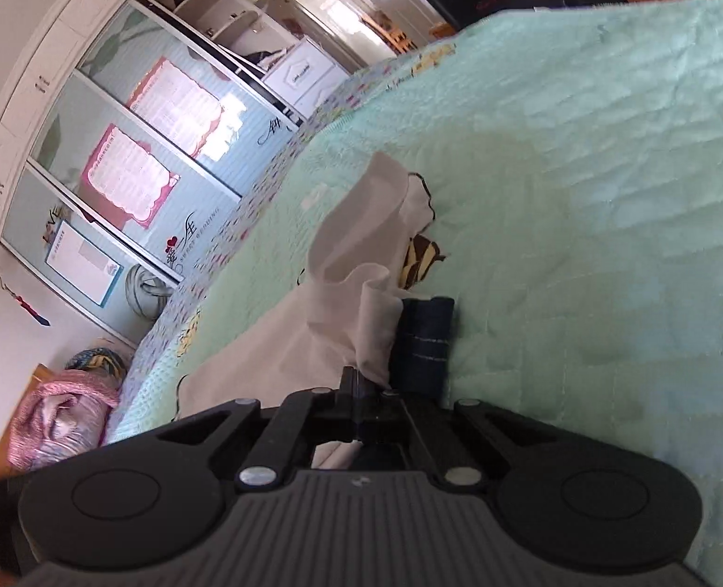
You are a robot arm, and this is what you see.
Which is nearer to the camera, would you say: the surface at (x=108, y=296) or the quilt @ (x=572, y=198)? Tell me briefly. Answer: The nearer one is the quilt @ (x=572, y=198).
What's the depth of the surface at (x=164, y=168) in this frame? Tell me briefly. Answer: 72.7 inches from the camera.
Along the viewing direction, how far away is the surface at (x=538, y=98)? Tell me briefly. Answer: I'd estimate 6.6 inches.
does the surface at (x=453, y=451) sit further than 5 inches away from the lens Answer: nope
